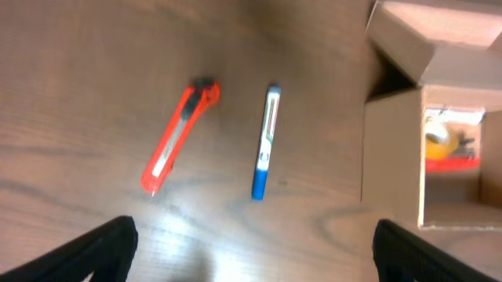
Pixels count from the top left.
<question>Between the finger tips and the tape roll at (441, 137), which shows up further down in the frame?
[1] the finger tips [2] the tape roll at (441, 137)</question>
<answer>[1]</answer>
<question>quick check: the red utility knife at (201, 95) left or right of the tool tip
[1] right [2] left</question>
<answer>[2]</answer>
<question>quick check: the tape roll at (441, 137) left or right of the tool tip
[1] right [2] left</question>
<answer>[1]</answer>
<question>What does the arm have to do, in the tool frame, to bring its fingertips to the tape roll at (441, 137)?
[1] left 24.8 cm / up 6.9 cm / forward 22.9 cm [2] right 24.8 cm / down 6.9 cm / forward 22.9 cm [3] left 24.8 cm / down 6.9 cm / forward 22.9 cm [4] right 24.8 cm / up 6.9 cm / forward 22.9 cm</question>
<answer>[2]</answer>
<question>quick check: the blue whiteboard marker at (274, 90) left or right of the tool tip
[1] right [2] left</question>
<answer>[1]</answer>
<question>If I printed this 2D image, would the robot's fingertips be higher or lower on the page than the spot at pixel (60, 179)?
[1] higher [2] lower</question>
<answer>[2]</answer>
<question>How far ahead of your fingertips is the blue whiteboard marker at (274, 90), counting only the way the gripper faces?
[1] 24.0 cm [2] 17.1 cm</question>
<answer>[1]</answer>
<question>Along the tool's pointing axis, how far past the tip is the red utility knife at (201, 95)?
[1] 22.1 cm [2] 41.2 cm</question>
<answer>[1]</answer>
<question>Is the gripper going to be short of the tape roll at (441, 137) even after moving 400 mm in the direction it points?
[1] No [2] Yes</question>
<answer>[1]</answer>
